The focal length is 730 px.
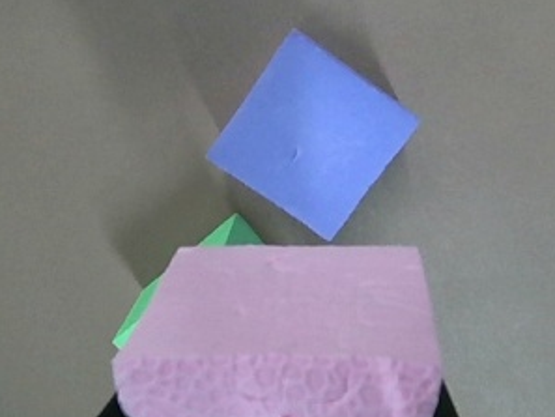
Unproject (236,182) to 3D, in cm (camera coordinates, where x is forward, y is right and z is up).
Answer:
(34.3, -1.9, 1.3)

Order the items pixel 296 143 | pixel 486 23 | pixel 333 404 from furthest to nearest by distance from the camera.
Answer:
1. pixel 486 23
2. pixel 296 143
3. pixel 333 404

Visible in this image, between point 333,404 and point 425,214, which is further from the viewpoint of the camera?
point 425,214

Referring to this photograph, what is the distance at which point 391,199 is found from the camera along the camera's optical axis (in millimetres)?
343

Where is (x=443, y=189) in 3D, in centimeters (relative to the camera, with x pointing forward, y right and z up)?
(34.1, 8.0, 0.9)

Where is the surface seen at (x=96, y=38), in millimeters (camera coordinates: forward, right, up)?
(328, -81, 77)

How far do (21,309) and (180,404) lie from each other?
26.3 centimetres

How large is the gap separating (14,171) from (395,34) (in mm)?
187

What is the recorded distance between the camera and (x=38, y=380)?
1.211 ft

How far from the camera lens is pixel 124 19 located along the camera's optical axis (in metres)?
0.33

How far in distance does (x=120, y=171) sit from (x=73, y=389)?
0.11 meters

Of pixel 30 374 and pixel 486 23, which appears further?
pixel 30 374

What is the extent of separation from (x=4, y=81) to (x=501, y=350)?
0.883ft

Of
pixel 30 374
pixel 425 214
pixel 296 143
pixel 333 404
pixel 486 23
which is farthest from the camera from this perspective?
pixel 30 374

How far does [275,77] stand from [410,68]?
0.280ft

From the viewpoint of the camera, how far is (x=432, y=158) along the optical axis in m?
0.34

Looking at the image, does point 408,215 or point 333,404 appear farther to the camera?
point 408,215

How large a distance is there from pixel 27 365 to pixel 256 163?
17.0 centimetres

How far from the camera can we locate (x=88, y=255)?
1.158 ft

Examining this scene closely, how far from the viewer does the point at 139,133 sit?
1.110 ft

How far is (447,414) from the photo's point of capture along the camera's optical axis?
121mm

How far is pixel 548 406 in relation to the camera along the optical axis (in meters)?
0.37

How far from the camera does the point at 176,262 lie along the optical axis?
0.15m
